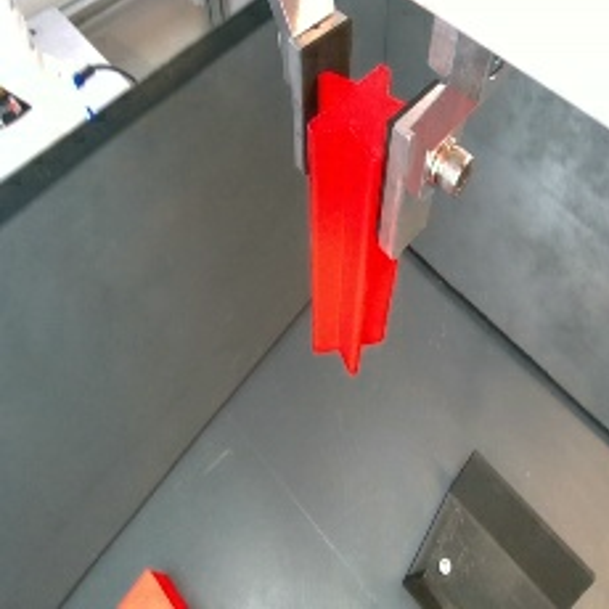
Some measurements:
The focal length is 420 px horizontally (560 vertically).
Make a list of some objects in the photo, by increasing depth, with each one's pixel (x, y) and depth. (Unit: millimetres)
orange-red block: [353, 281]; 149 mm
black rectangular block: [485, 546]; 375 mm

